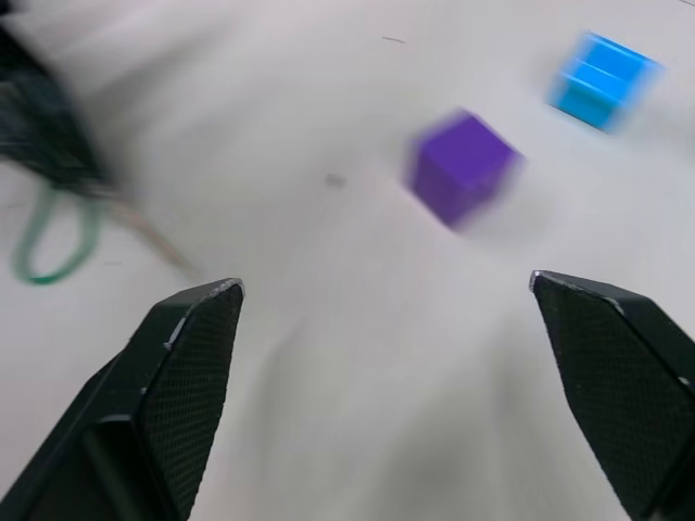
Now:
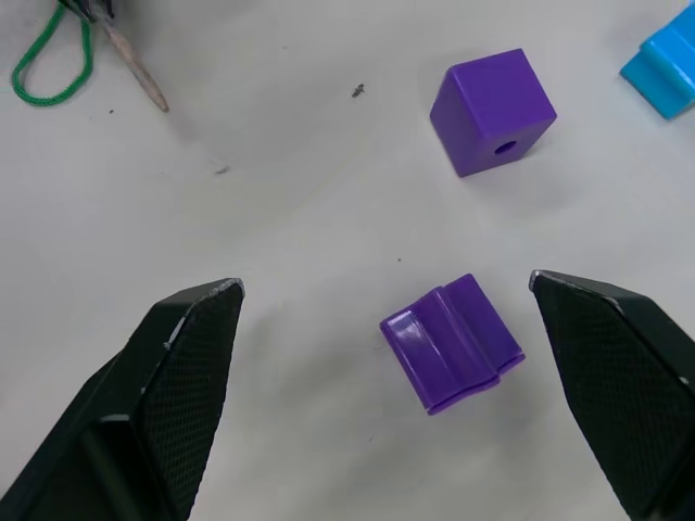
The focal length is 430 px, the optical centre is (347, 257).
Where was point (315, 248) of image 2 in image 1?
[345, 325]
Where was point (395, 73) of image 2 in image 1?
[357, 152]
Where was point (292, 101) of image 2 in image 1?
[277, 203]
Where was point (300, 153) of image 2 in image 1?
[300, 245]
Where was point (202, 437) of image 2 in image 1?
on the gripper
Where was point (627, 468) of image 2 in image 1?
on the gripper
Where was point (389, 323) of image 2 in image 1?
moved
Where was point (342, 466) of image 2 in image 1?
out of view
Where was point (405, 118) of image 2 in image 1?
[380, 187]
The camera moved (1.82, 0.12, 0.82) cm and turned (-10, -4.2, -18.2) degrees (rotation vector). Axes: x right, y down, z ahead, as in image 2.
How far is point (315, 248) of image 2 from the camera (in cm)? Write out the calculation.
Same point in image 1: (345, 325)
Lens distortion: small
Without the rotation = (345, 325) rotated by (10, 4.2, 18.2) degrees = (367, 252)
Disparity in x = 367 - 315 = 52 px
Pixels from centre = 367 - 347 = 20 px
Depth = (focal length * move right - pixels from centre * move ahead) / disparity = (430 * 1.82 - 20 * 0.82) / 52 = (782.6 - 16.4) / 52 = 766.2 / 52 = 14.7 cm
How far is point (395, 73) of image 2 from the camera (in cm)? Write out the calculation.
Same point in image 1: (357, 152)
Lens distortion: small
Without the rotation = (357, 152) rotated by (10, 4.2, 18.2) degrees = (437, 83)
Disparity in x = 437 - 395 = 42 px
Pixels from centre = 437 - 347 = 90 px
Depth = (focal length * move right - pixels from centre * move ahead) / disparity = (430 * 1.82 - 90 * 0.82) / 42 = (782.6 - 73.8) / 42 = 708.8 / 42 = 16.9 cm
